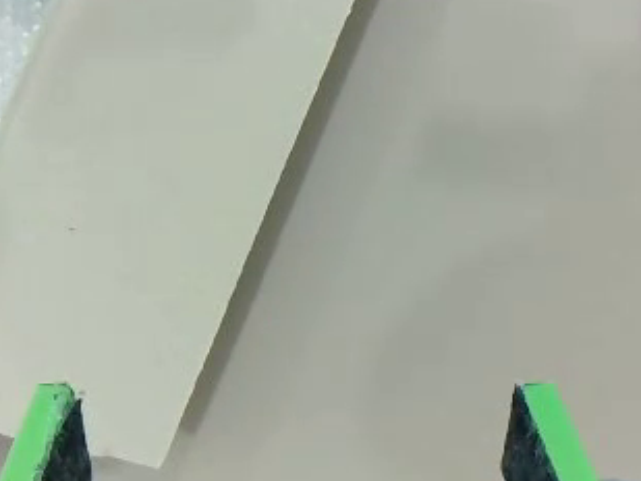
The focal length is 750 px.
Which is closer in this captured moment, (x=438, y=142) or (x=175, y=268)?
(x=175, y=268)

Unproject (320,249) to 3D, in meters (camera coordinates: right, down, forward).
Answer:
(0.000, 0.005, 0.391)

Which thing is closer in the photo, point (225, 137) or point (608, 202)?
point (225, 137)

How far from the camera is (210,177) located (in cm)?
34.0

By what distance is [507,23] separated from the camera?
0.390 metres

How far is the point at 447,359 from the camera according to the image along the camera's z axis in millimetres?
392

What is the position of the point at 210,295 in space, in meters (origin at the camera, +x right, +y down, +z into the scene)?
(-0.052, 0.026, 0.352)

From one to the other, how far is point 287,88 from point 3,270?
0.505 feet

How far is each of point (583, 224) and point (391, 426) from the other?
15.1cm

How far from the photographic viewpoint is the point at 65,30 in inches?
11.61

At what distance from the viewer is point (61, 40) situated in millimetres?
295

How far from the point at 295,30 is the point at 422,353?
179mm

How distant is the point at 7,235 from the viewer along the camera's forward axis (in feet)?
0.982

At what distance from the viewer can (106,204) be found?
319 millimetres

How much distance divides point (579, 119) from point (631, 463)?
0.199 meters

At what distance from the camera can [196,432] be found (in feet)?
1.286

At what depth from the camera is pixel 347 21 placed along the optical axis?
390 millimetres

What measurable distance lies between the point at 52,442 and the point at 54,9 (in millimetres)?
231

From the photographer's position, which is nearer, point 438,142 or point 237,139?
point 237,139

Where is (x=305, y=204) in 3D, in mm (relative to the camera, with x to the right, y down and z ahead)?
(-8, -19, 390)

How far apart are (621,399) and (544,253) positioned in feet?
0.314
